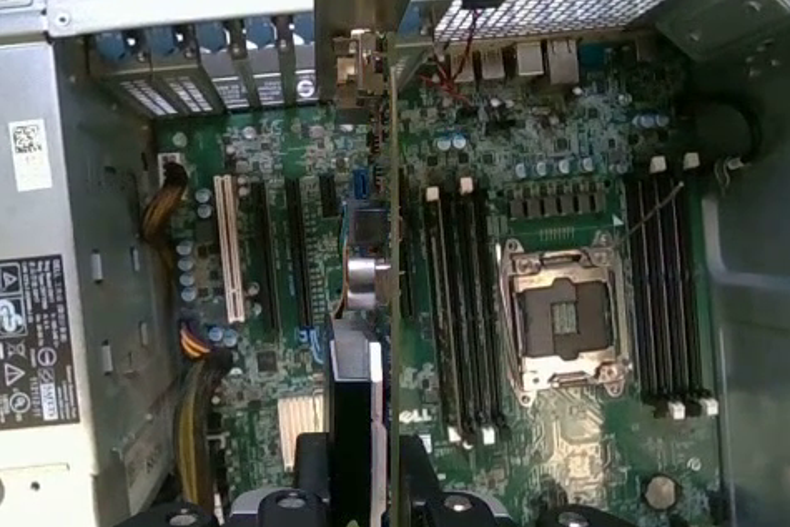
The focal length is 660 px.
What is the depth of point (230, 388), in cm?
39.6
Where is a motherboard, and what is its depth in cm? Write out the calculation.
Pixel: (551, 349)
Opposite edges: (182, 319), (705, 285)
Span in pixels = √((705 − 182)² + (319 − 285)²) = 524 px
Physical span ≈ 31.6 cm
Depth = focal length × physical span / span in pixels = 660 × 31.6 / 524 = 39.8 cm
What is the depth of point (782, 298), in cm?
34.2
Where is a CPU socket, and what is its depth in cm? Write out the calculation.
Pixel: (566, 311)
Opposite edges: (559, 252), (571, 386)
Span in pixels = √((571 − 559)² + (386 − 252)²) = 135 px
Physical span ≈ 8.2 cm
Depth = focal length × physical span / span in pixels = 660 × 8.2 / 135 = 40.1 cm
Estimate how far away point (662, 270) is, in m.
0.397
